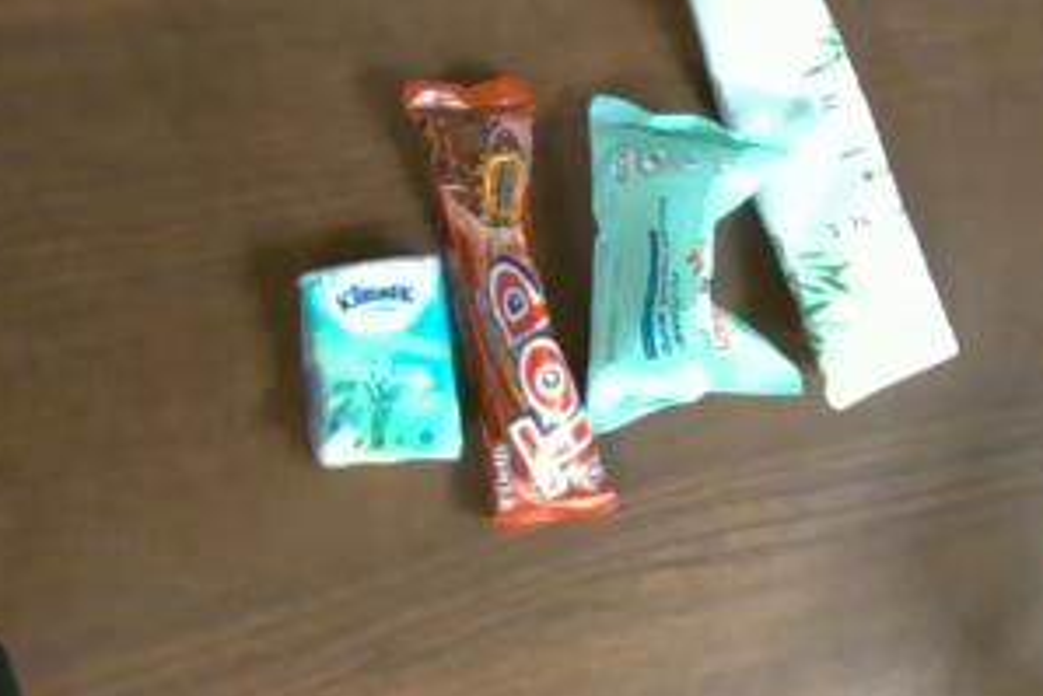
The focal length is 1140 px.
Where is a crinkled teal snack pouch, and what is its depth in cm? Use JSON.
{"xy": [680, 169], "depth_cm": 42.2}
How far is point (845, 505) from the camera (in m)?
0.47
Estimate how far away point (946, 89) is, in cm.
50.7
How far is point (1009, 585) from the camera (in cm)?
48.3
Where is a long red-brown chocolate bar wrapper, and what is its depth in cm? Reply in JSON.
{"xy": [547, 477], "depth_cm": 43.1}
